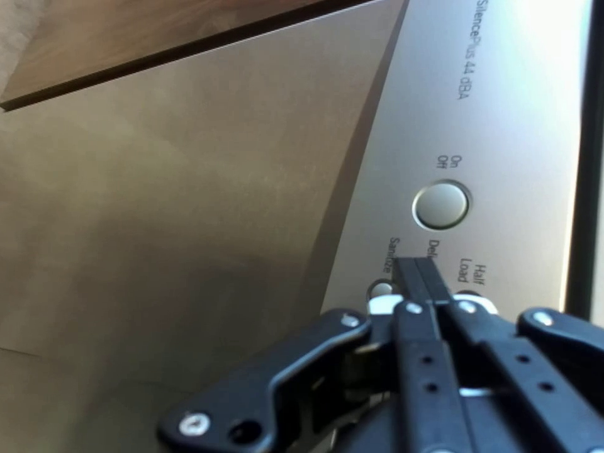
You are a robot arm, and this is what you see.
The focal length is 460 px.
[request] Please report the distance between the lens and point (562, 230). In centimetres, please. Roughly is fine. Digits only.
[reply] 16
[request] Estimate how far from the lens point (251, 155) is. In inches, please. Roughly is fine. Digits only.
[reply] 12
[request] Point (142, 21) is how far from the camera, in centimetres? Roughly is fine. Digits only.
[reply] 45
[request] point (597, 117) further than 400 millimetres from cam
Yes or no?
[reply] No
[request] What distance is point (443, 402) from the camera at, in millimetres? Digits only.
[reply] 82
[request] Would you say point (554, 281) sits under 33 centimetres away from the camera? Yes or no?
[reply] Yes
